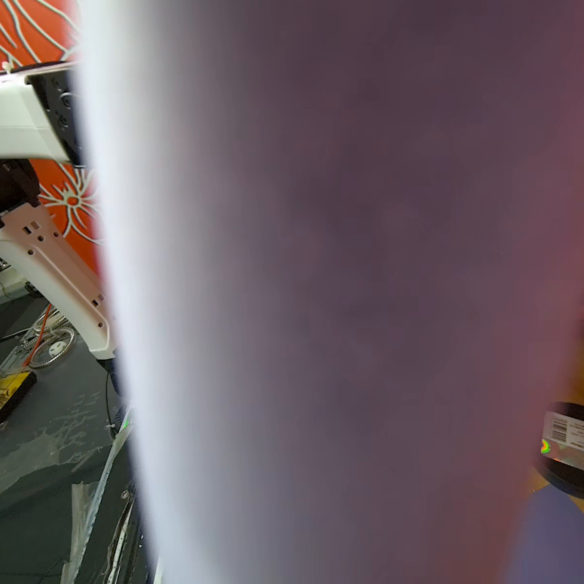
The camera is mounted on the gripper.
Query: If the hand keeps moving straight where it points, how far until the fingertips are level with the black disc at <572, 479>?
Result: around 13.1 cm
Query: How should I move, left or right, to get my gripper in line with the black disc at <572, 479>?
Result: right
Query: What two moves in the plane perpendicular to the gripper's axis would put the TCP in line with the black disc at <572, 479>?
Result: right: 25.8 cm, down: 19.0 cm
